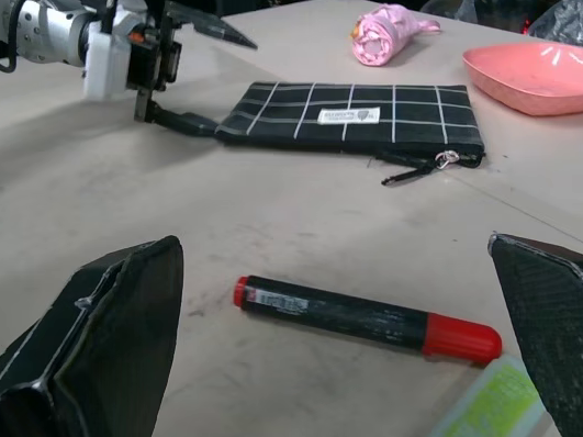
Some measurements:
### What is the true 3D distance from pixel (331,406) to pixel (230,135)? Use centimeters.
approx. 23.9 cm

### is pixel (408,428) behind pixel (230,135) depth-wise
no

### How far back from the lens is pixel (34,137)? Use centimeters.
approx. 38.9 cm

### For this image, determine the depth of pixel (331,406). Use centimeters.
approx. 18.3 cm

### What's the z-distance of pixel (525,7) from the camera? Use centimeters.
approx. 92.5 cm

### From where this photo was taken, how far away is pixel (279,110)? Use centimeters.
approx. 38.6 cm

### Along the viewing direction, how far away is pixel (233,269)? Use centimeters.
approx. 25.0 cm

